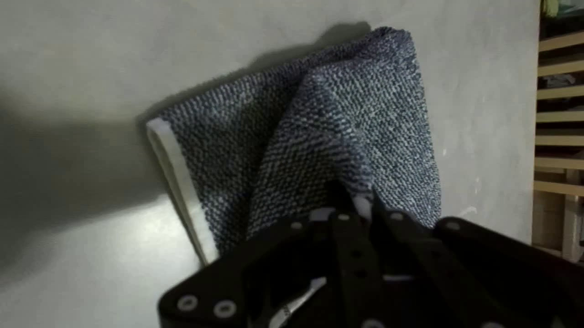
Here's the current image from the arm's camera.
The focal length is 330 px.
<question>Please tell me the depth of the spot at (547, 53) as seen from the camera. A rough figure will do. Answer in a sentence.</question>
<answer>The spot at (547, 53) sits 87 centimeters from the camera.</answer>
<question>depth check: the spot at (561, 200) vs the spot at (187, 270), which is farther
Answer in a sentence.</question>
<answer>Comparing how far the spot at (561, 200) and the spot at (187, 270) are from the camera, the farther is the spot at (561, 200).</answer>
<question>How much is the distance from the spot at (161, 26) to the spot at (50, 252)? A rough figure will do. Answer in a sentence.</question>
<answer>The distance from the spot at (161, 26) to the spot at (50, 252) is 11 centimeters.</answer>
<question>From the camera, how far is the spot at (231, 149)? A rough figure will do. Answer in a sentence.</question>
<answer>The depth of the spot at (231, 149) is 18 centimeters.</answer>
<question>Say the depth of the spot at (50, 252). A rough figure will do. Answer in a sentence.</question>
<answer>Seen from the camera, the spot at (50, 252) lies at a depth of 14 centimeters.</answer>
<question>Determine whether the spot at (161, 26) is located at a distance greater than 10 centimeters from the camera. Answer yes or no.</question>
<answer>yes</answer>
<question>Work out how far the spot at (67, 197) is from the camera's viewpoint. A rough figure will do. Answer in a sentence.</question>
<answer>The estimated depth of the spot at (67, 197) from the camera is 15 centimeters.</answer>
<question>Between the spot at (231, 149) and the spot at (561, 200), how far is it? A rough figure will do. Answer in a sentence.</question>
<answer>The spot at (561, 200) and the spot at (231, 149) are 119 centimeters apart.</answer>
